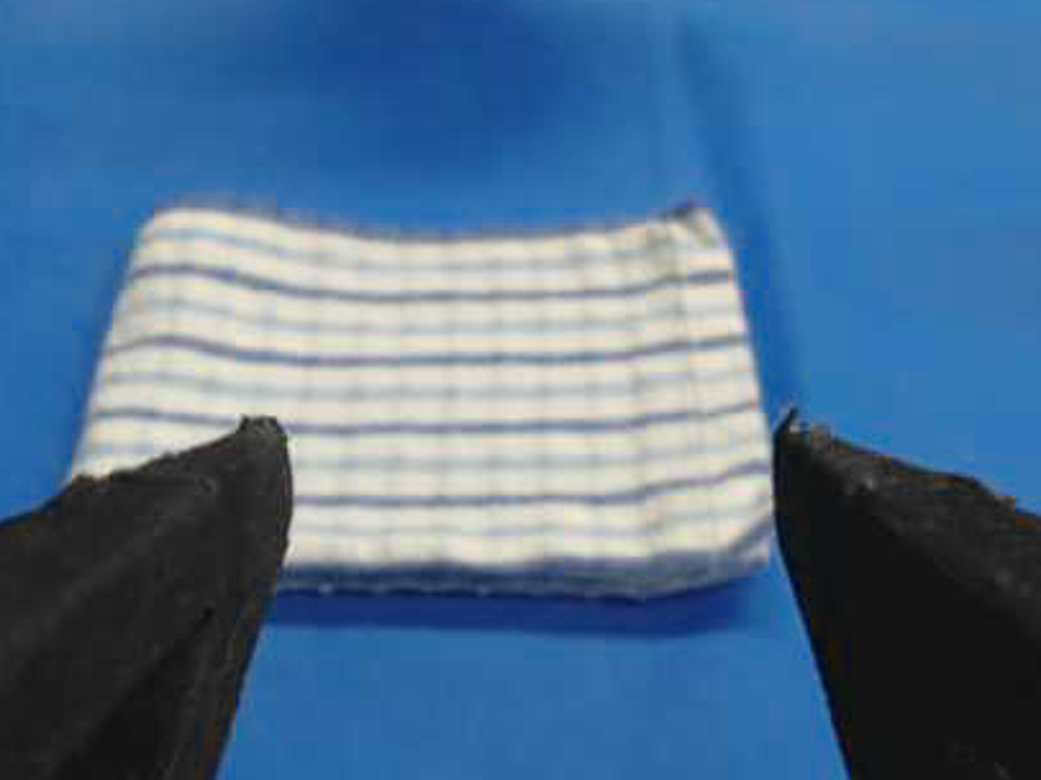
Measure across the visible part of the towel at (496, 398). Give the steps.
Actual size: about 18.2 cm
Opposite edges: (91, 397), (760, 400)
Size in the image = sqrt((760 - 91)^2 + (400 - 397)^2) = 669 px
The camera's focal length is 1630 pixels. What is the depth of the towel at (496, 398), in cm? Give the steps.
Depth = focal length * actual size / size in the image = 1630 * 18.2 / 669 = 44.3 cm
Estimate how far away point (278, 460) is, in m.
0.160
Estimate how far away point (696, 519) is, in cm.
40.7
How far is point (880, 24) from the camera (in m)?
0.600
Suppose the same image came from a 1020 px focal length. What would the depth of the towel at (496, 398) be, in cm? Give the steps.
Depth = focal length * actual size / size in the image = 1020 * 18.2 / 669 = 27.7 cm
